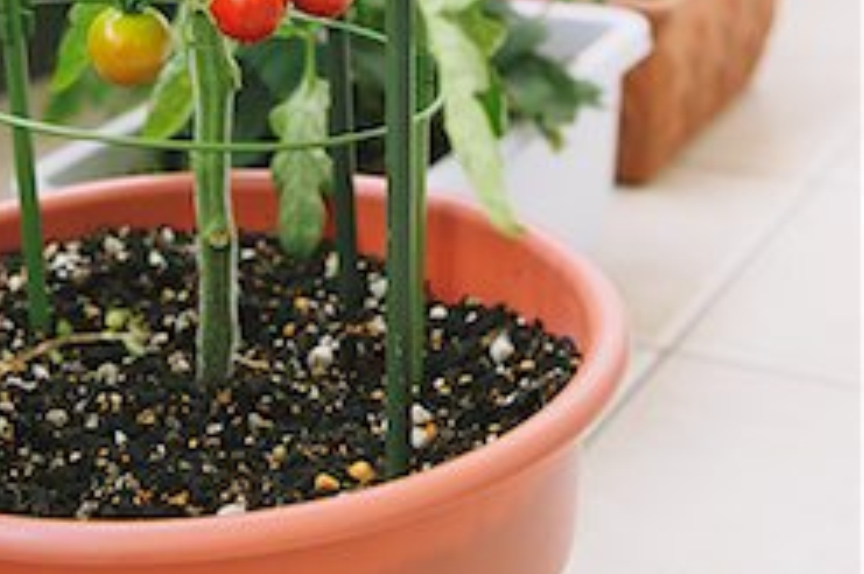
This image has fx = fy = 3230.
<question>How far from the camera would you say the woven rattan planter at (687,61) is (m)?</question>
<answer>The range from the camera to the woven rattan planter at (687,61) is 2.075 m.</answer>
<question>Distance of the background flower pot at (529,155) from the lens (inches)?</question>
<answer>The background flower pot at (529,155) has a depth from the camera of 70.0 in.</answer>
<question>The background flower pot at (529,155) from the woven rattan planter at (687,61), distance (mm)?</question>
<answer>Between the background flower pot at (529,155) and the woven rattan planter at (687,61), the distance is 322 mm.</answer>
